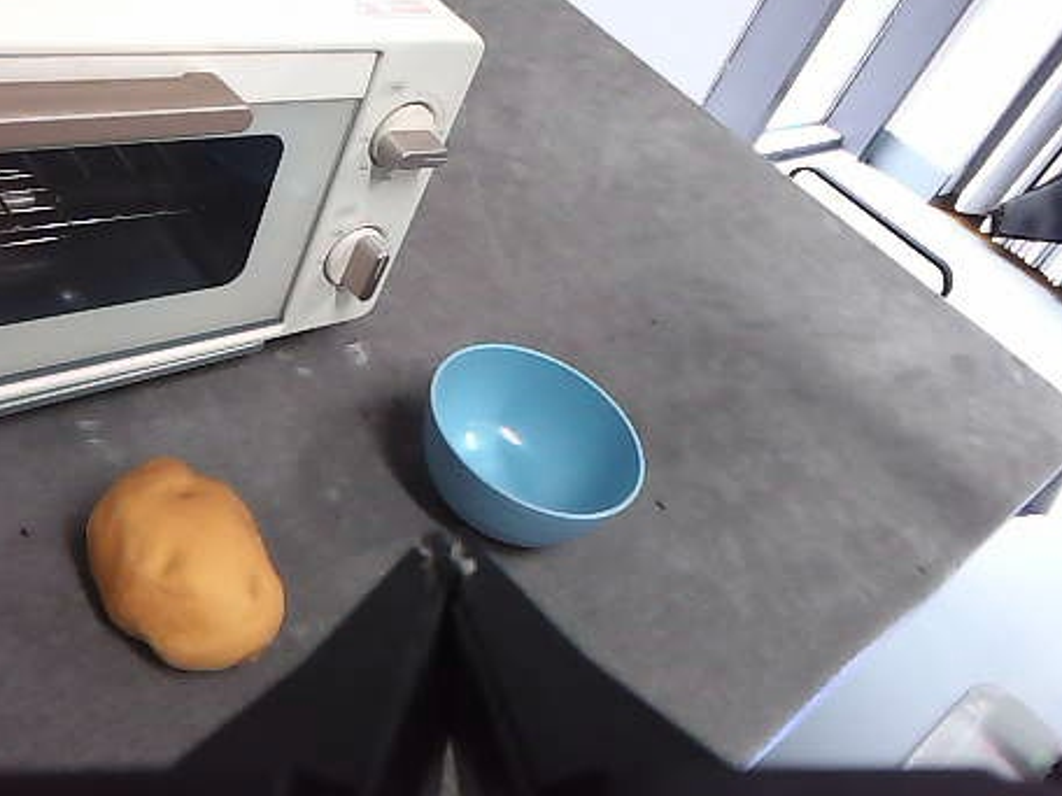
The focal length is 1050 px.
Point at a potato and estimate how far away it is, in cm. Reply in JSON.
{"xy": [178, 555], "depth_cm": 40.6}
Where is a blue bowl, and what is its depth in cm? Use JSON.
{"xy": [534, 455], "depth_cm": 58.9}
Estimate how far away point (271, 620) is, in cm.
42.5
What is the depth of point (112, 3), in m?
0.386
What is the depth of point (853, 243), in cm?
99.3
